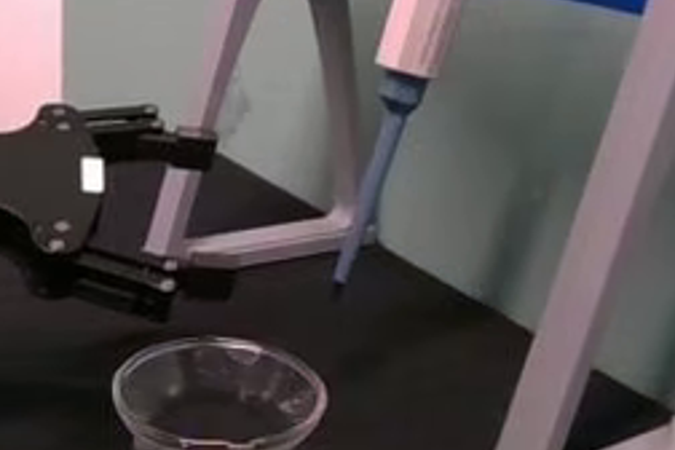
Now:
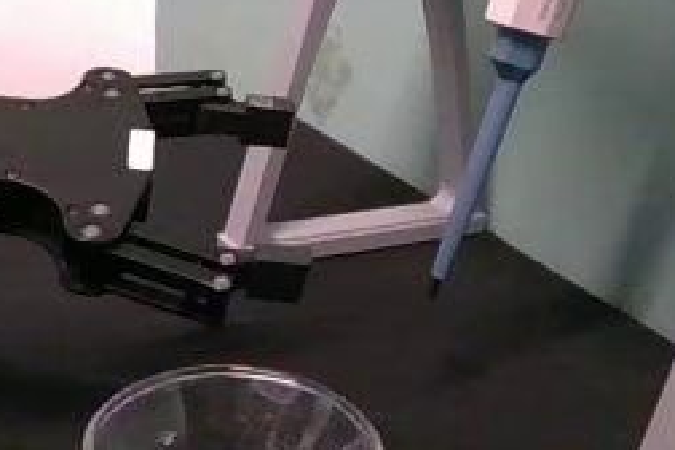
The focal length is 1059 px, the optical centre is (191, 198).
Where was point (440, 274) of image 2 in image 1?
[342, 279]
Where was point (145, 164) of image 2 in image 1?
[97, 187]
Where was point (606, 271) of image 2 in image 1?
[479, 275]
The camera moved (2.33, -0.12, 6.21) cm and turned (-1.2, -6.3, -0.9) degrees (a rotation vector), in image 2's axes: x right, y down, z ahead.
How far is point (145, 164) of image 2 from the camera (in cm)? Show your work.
In image 1: (97, 187)
Lens distortion: small
Without the rotation = (97, 187) rotated by (1.2, 6.3, 0.9) degrees = (214, 164)
Parallax in x = 214 - 145 = 69 px
Pixels from centre = 214 - 191 = 23 px
Depth = (focal length · move right - pixels from centre · move ahead) / parallax = (1059 · 2.33 - 23 · 6.21) / 69 = (2467.47 - 142.83) / 69 = 2324.64 / 69 = 33.7 cm
